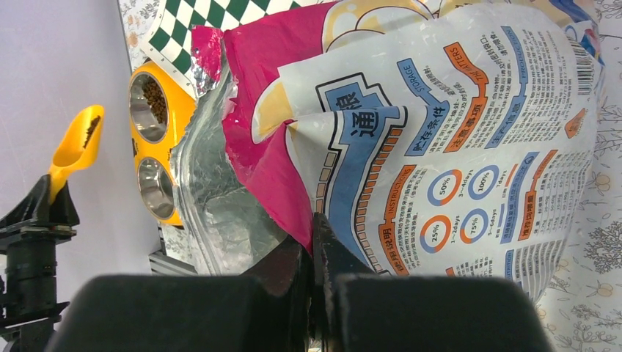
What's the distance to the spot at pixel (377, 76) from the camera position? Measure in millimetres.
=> 161 mm.
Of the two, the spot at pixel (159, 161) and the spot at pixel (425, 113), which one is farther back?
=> The spot at pixel (159, 161).
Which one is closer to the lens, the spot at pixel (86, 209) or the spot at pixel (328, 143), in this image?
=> The spot at pixel (328, 143).
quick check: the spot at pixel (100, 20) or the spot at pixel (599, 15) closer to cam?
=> The spot at pixel (599, 15).
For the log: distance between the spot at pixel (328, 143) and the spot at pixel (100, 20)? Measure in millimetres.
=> 832 mm.
